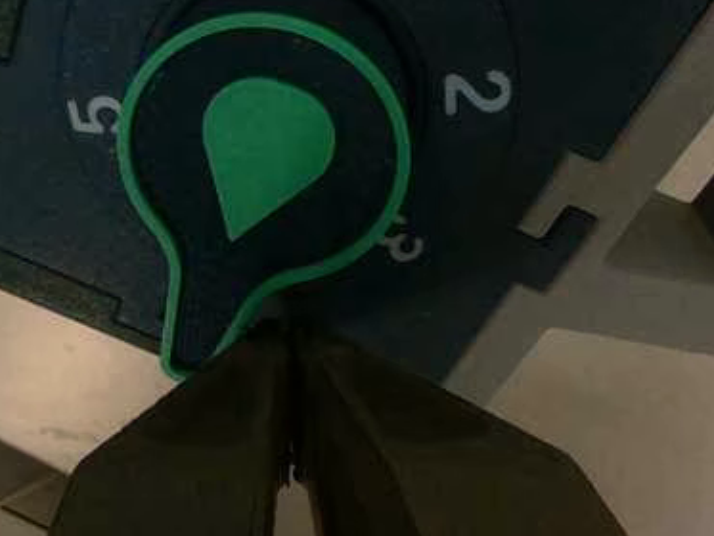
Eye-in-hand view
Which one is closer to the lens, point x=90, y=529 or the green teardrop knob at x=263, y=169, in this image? Point x=90, y=529.
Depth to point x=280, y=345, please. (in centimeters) Approx. 12.4 cm.
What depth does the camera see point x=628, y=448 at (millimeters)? Approx. 283 mm.
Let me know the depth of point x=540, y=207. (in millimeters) Approx. 138 mm.
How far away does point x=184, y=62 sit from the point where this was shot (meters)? Approx. 0.106 m.
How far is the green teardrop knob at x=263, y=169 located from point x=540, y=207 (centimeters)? Approx. 4.9 cm.
